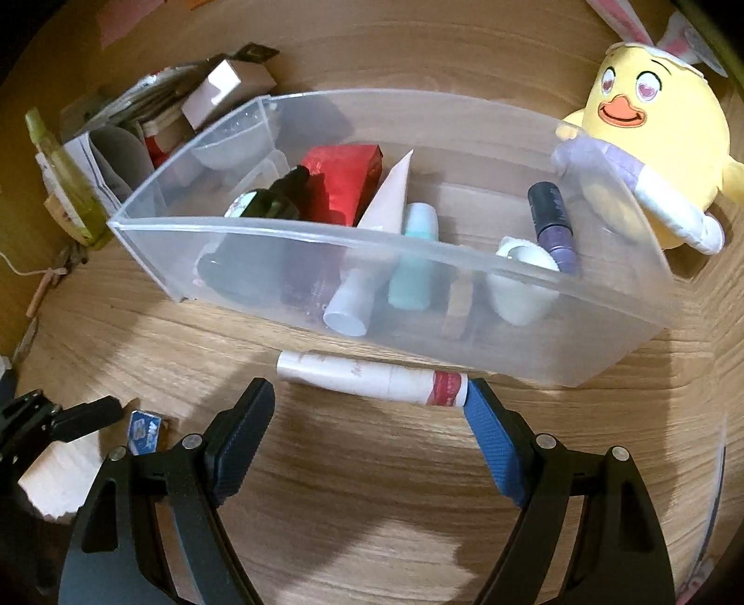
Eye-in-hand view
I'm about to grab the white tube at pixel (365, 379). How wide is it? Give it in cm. 1.4cm.
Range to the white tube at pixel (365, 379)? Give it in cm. 11.4cm.
